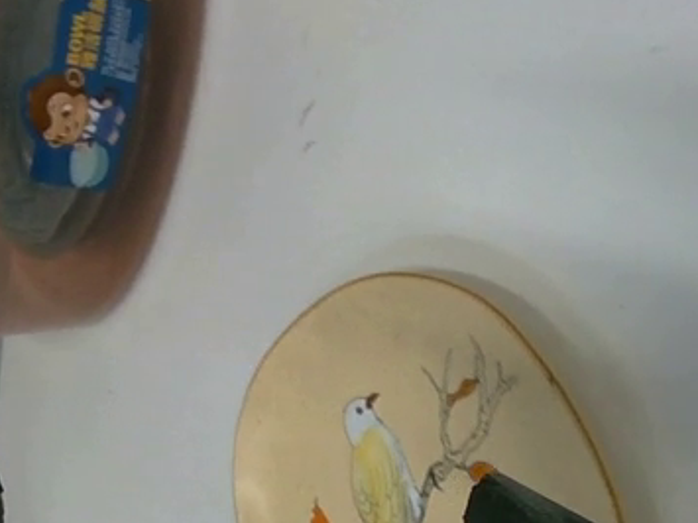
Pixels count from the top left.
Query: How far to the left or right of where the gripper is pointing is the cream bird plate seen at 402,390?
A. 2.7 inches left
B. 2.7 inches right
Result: B. 2.7 inches right
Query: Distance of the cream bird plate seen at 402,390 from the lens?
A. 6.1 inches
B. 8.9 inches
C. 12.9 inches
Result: C. 12.9 inches
